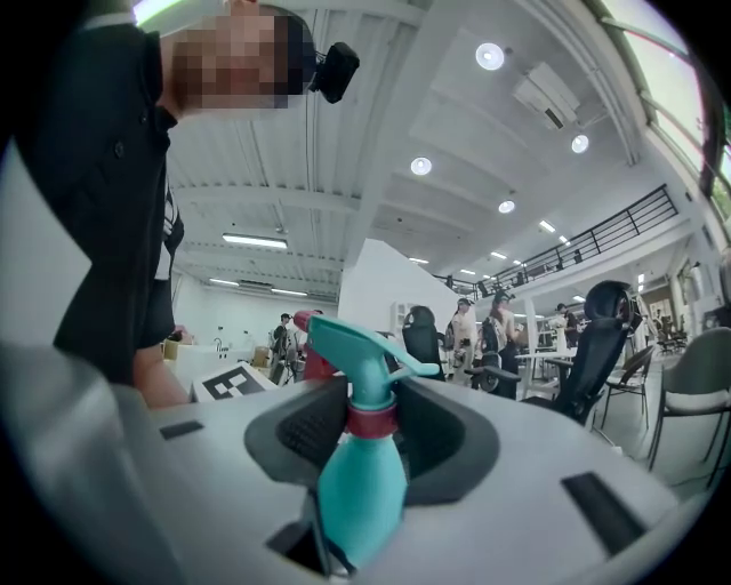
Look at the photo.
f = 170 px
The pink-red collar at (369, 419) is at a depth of 8.9 cm.
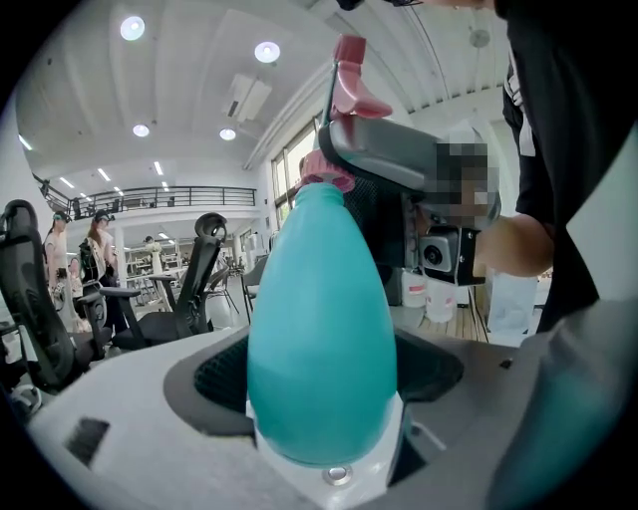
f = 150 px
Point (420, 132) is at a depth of 6.1 cm.
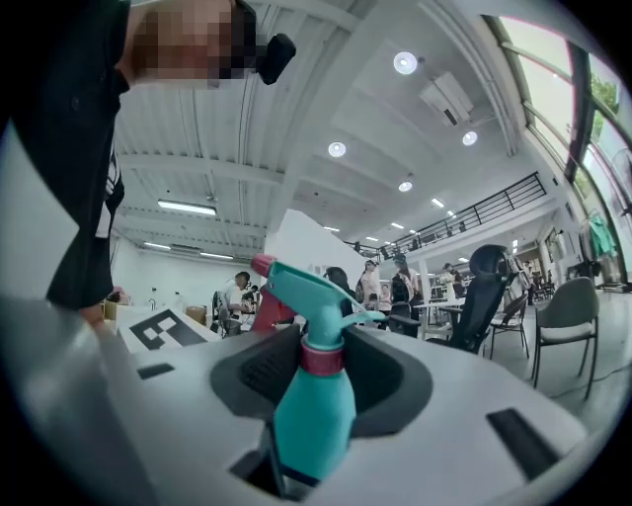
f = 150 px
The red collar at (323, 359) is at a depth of 9.0 cm.
